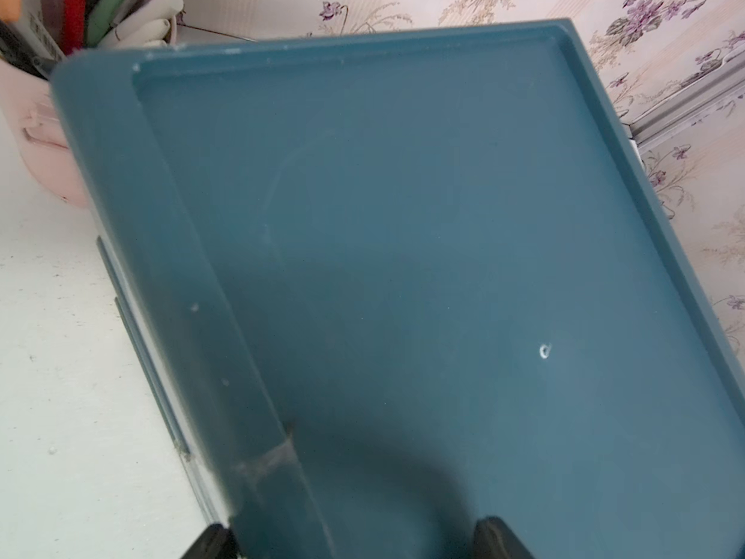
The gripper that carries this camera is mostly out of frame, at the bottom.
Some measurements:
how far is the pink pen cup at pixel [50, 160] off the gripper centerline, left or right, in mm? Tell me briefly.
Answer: It's 178mm left.
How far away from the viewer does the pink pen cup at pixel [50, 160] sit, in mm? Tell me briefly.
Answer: Roughly 233mm from the viewpoint.
